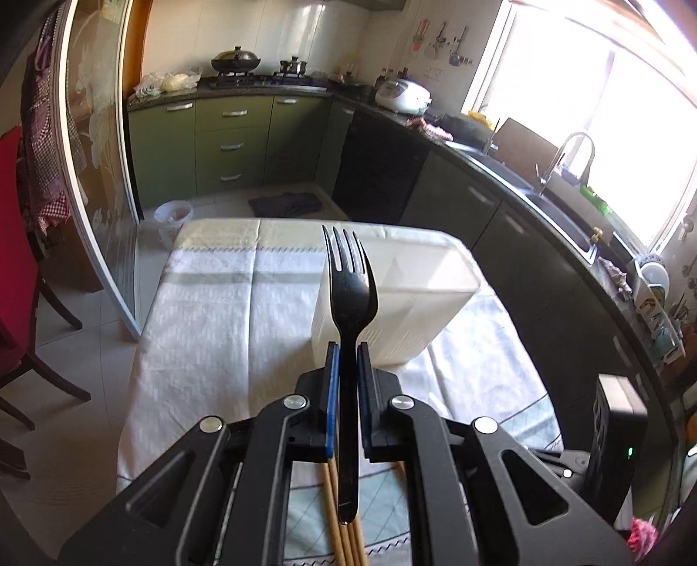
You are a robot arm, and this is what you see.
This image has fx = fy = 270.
(1) Depth order question: does the spot at (153, 303) come after the spot at (304, 272) going away from the camera?
A: No
B: Yes
Solution: A
(2) distance camera the spot at (220, 169)
A: 432.6 centimeters
B: 250.5 centimeters
C: 83.9 centimeters
D: 145.0 centimeters
Solution: D
(3) The spot at (397, 175) or the spot at (263, 499), farther from camera?
A: the spot at (397, 175)
B: the spot at (263, 499)
Solution: A
(4) From this vantage point, how far off is the spot at (245, 398)?
A: 56.7 centimeters
B: 26.1 centimeters
Solution: B
(5) how far apart the spot at (263, 499) and the spot at (153, 303)
A: 69.9 centimeters
B: 136.5 centimeters
C: 18.3 centimeters
D: 35.8 centimeters
Solution: D
(6) Tell me how far into the scene the spot at (557, 145) sits, measured from the camera.
A: 136.0 centimeters
B: 205.2 centimeters
C: 309.6 centimeters
D: 90.1 centimeters
Solution: D
